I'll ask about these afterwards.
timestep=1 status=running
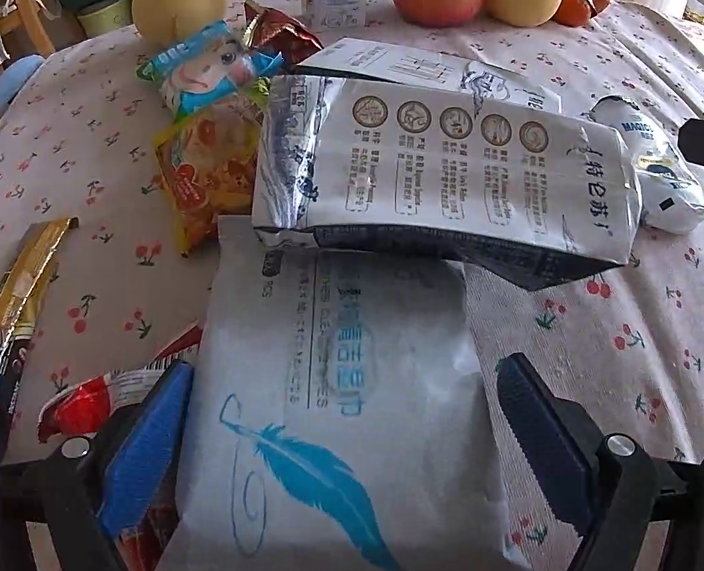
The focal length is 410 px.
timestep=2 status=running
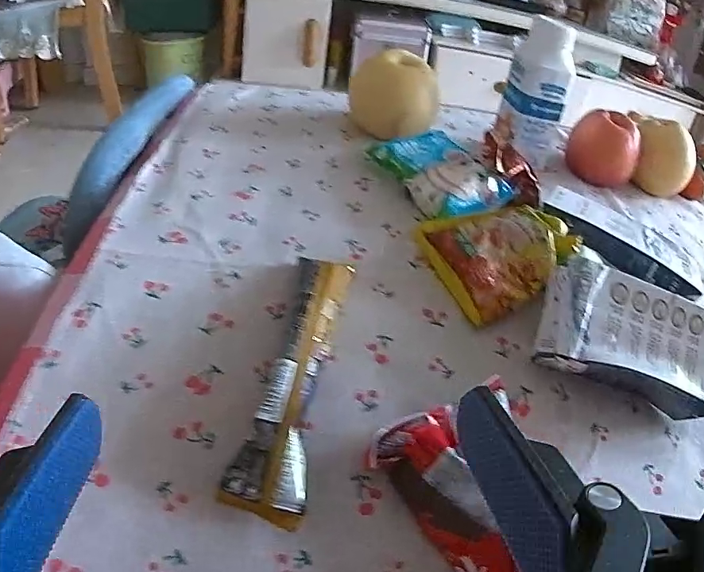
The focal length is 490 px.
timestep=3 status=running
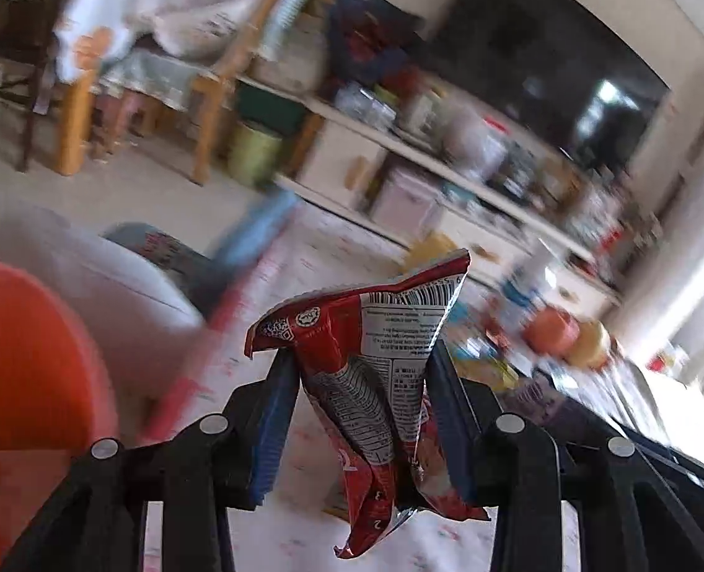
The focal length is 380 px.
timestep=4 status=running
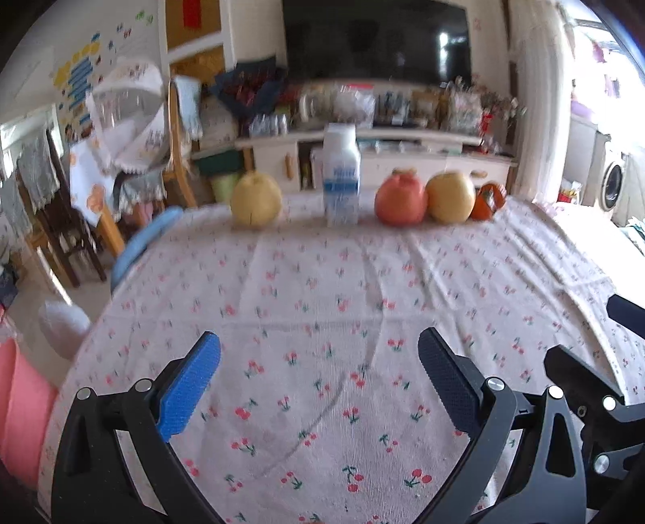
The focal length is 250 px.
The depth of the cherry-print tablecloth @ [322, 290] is 0.246 m.
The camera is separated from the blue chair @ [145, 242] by 0.347 m.
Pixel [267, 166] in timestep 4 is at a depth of 1.265 m.
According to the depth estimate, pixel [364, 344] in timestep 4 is 0.192 m from the camera.
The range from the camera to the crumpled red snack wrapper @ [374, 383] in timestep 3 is 0.109 m.
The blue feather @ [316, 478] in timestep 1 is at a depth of 0.088 m.
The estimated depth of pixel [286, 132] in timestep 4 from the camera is 1.157 m.
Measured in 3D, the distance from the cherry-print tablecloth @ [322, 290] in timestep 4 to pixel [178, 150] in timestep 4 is 1.257 m.
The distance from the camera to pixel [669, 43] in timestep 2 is 1.297 m.
